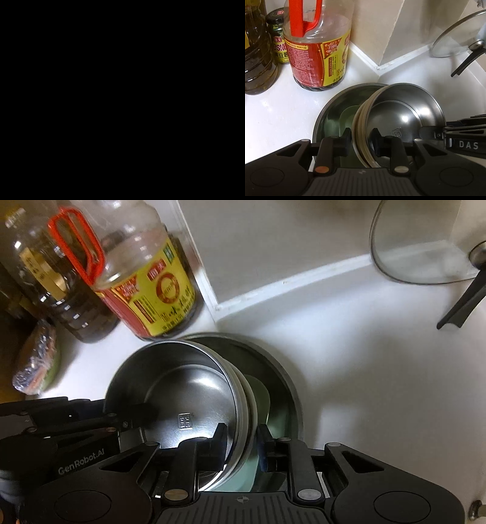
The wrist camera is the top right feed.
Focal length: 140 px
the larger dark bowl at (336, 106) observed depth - 220 millimeters
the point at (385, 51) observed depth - 219 millimeters
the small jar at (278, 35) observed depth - 207 millimeters
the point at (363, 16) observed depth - 208 millimeters
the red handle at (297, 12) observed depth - 121 millimeters
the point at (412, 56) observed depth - 301 millimeters
